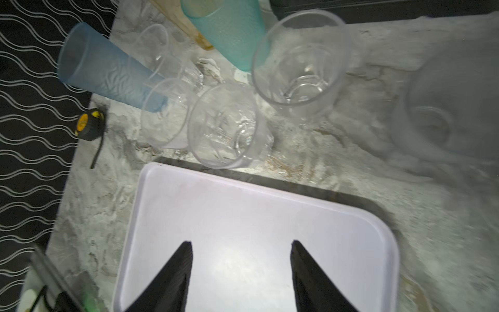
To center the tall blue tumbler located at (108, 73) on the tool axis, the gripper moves 21.7 cm to the left and 6.9 cm up.
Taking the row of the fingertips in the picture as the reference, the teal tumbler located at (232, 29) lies above it.
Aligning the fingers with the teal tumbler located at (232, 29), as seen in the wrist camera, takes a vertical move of 11.5 cm up.
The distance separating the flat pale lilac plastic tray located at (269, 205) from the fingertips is 13.7 cm.
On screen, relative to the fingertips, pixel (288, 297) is lower.
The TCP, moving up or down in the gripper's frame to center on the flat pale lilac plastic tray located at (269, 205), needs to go 7.1 cm down.
